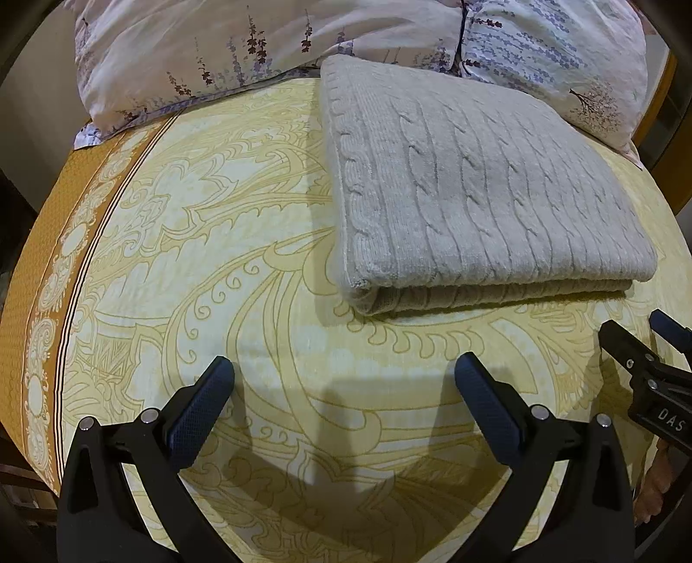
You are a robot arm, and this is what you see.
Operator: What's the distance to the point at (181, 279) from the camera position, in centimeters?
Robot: 13.2 cm
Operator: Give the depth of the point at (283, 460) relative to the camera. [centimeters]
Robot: 9.2 cm
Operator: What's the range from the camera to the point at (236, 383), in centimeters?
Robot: 10.8 cm
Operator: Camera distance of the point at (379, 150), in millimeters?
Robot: 106 mm
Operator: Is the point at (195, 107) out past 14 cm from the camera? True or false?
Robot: true
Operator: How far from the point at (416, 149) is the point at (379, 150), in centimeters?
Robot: 1.7 cm
